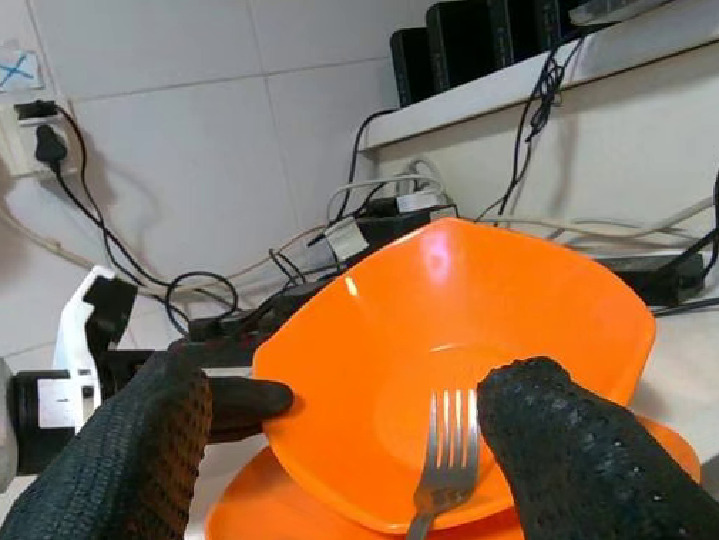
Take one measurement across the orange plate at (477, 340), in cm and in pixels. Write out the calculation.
Physical size ≈ 18.9 cm
Endpoints: (278, 458), (603, 267)
Size in pixels = sqrt((603 - 278)^2 + (458 - 267)^2) = 377 px
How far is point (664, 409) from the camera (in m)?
0.33
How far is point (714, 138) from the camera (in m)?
0.47
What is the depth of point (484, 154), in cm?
70.8
